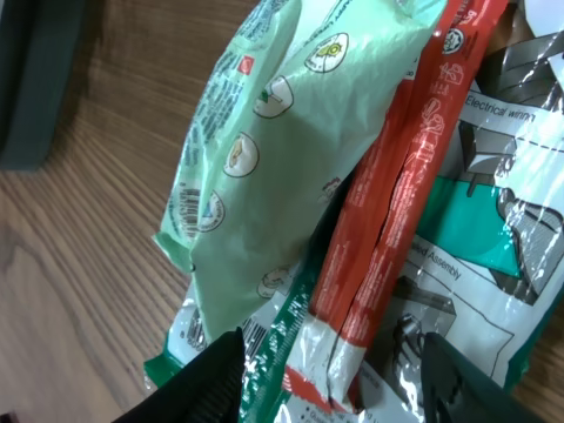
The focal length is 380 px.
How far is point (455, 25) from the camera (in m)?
0.110
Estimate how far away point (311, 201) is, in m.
0.118
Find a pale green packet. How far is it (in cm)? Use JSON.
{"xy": [277, 142], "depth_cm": 10.3}
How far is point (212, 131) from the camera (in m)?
0.116
